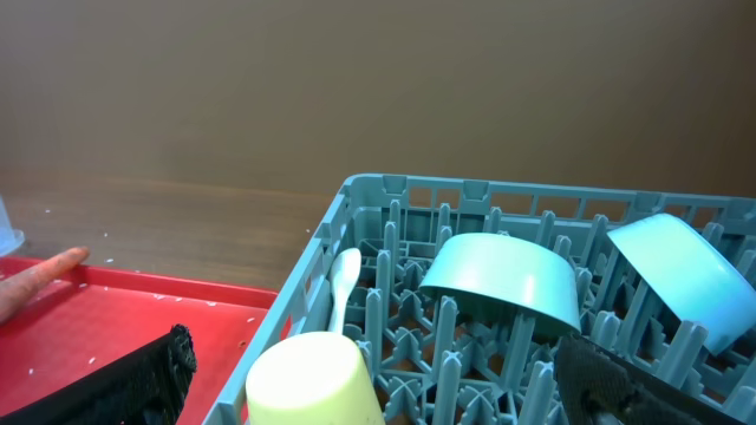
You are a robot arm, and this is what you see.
Q: distance from camera to the orange carrot (m)?
A: 0.368m
Q: Along the approach axis only, how far from the fingertips to the red tray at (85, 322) (m)?
A: 0.211m
Q: In the left-right direction, how far is the red tray from the fingers (m)?
A: left 0.277m
Q: what's the side-to-side gap from the fingers to the orange carrot
[m]
A: left 0.343m
